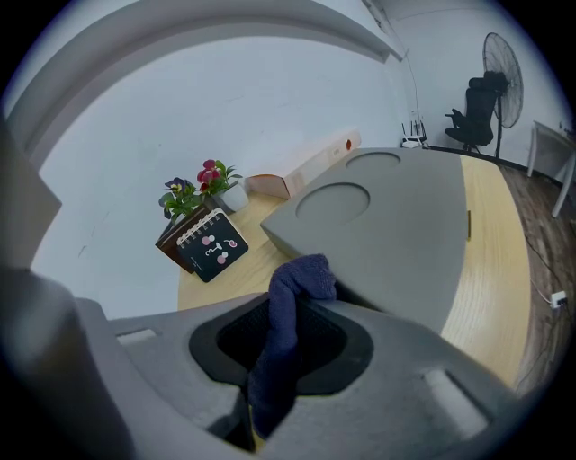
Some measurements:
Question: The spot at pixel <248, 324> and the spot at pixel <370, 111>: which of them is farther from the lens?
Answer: The spot at pixel <370, 111>.

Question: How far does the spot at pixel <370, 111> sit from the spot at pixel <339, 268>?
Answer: 123.1 centimetres.

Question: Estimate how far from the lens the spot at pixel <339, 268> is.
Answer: 8.4 centimetres.

